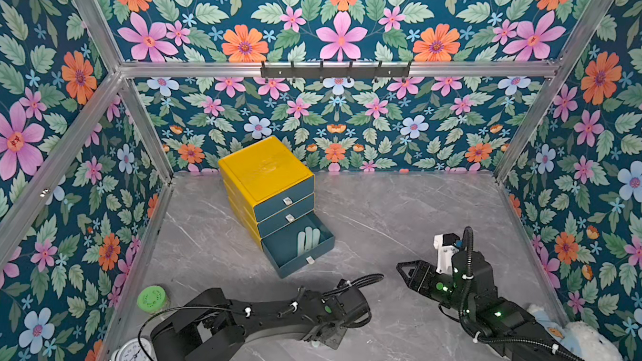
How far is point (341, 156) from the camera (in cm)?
120.3
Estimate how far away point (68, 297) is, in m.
0.799
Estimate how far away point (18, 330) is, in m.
0.672
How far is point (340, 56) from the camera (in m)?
0.936
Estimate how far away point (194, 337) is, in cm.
48.2
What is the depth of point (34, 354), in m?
0.702
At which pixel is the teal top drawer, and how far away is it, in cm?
(283, 200), 90.5 cm
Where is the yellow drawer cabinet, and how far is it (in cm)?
(258, 171), 93.8 cm
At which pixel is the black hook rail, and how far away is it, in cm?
(293, 72), 93.0 cm
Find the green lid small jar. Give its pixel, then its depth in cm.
(153, 299), 88.5 cm
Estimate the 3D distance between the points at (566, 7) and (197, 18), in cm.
89.5
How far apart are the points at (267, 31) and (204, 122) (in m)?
0.361
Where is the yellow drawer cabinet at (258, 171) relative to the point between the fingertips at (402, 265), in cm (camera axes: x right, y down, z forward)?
-35.9, -23.3, 11.4
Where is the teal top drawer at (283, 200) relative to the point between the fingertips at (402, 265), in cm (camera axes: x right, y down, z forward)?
-28.8, -15.7, 8.1
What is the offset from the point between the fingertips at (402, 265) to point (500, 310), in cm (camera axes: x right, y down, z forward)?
11.4, 3.9, -22.1
